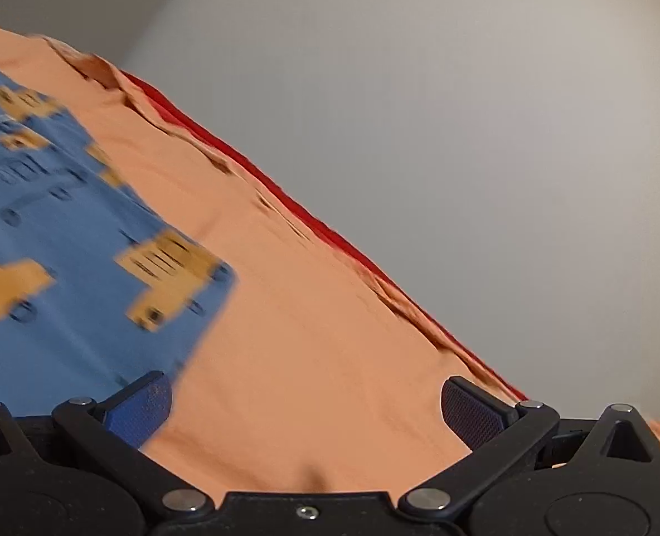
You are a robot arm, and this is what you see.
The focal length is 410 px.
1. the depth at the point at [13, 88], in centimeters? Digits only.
23.0
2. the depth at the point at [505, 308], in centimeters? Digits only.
150.5
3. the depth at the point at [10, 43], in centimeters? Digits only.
33.9
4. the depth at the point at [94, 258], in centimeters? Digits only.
17.6
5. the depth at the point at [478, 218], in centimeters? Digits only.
144.1
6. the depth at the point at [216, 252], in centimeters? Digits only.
29.6
